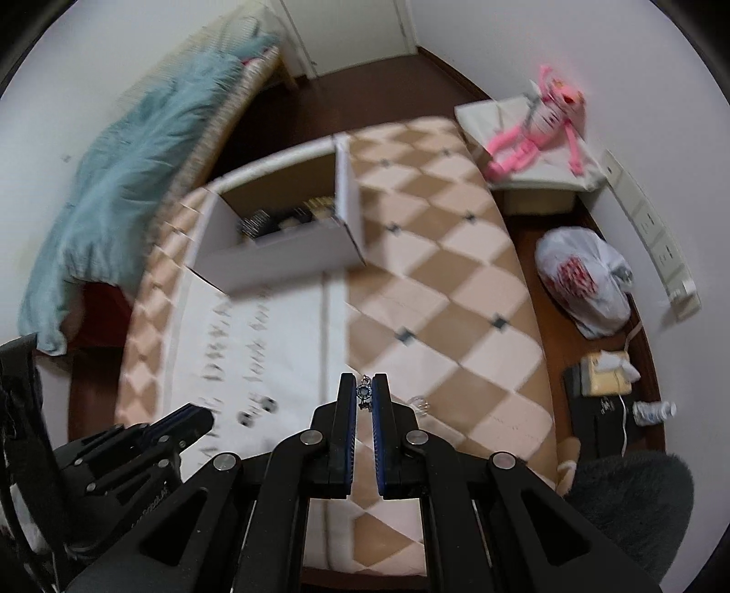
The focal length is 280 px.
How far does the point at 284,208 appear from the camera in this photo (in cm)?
34.5

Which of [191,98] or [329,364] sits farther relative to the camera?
[191,98]

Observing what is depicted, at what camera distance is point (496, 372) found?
206 mm

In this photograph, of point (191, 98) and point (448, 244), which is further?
point (191, 98)

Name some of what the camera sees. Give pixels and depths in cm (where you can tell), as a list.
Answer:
- pink plush toy [539, 132]: 54.4 cm
- diamond-patterned cloth [438, 292]: 24.7 cm
- plastic bag [584, 283]: 44.9 cm
- blue stone [364, 392]
- dark stool [639, 511]

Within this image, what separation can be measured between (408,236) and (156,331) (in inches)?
14.64

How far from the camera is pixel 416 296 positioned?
0.252 meters

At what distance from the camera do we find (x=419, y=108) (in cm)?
113.1

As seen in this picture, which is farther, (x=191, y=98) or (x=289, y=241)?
(x=191, y=98)

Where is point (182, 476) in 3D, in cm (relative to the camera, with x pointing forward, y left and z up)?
(23.5, 20.9, -19.4)

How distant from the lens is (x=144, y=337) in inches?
13.36

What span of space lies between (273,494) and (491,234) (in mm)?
280

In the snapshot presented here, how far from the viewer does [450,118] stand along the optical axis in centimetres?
104.4

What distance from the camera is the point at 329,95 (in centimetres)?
144.4

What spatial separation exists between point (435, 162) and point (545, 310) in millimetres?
515

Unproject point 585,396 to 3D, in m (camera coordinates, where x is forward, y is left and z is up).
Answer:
(0.474, -0.513, -0.199)

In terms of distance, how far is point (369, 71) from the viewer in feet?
4.960

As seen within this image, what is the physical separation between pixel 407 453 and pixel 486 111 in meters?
1.004
